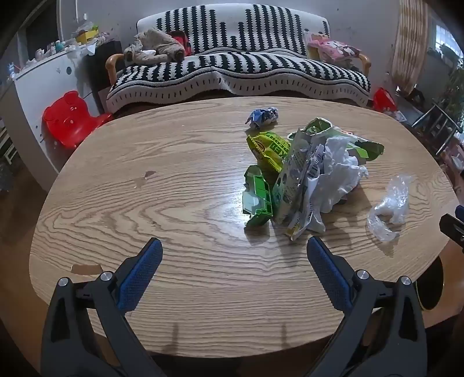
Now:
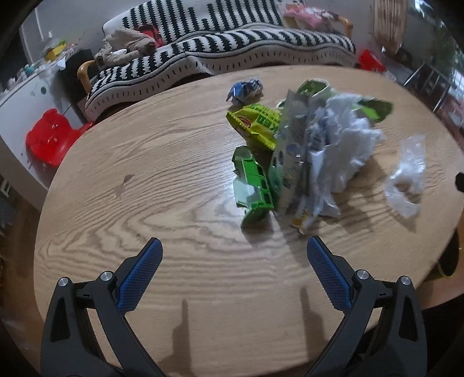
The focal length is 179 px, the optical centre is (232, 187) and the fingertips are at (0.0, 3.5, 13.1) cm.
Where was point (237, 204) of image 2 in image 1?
[243, 211]
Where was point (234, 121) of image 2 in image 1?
[252, 144]
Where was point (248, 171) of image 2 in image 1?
[257, 186]
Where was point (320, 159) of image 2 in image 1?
[314, 185]
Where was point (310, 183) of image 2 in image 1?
[304, 202]
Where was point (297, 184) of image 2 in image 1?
[294, 201]
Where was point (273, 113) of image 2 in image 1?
[284, 143]
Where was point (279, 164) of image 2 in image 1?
[282, 183]
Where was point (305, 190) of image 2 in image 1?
[299, 207]
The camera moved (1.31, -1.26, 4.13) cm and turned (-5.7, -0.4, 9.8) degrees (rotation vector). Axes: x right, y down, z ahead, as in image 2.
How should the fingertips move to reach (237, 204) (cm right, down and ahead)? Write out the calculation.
Match in image 1: (243, 211)
Lens distortion: small
Without the rotation = (243, 211) rotated by (5.7, 0.4, -9.8) degrees = (247, 191)
Parallax in y = 191 - 204 = -13 px
Pixels from centre = 191 - 187 = 4 px
Depth = (focal length * move down - pixels from centre * move ahead) / parallax = (179 * (-1.26) - 4 * 4.13) / (-13) = (-225.54 - 16.52) / (-13) = -242.06 / (-13) = 18.6 cm
Right of the camera = (x - centre x) * depth / focal length = (237 - 232) * 18.6 / 179 = 0.5 cm
Down from the camera = (y - centre y) * depth / focal length = (204 - 187) * 18.6 / 179 = 1.8 cm
From the fingertips = (right, down, depth) - fingertips = (0.5, 1.8, 18.6) - (0.0, 3.5, 13.1) = (0.5, -1.7, 5.5) cm
Would closing now pinch that exact spot? no
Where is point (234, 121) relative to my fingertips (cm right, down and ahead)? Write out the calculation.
Match in image 1: (252, 144)
Lens distortion: small
Without the rotation = (252, 144) rotated by (5.7, 0.4, -9.8) degrees = (244, 122)
Parallax in x = 244 - 234 = 10 px
Pixels from centre = 244 - 232 = 12 px
Depth = (focal length * move right - pixels from centre * move ahead) / parallax = (179 * 1.31 - 12 * 4.13) / 10 = (234.49 - 49.56) / 10 = 184.93 / 10 = 18.5 cm
Right of the camera ≈ 0.2 cm
Down from the camera ≈ -7.2 cm
From the fingertips = (right, down, depth) - fingertips = (0.2, -7.2, 18.5) - (0.0, 3.5, 13.1) = (0.2, -10.7, 5.4) cm
Would closing now pinch that exact spot? no
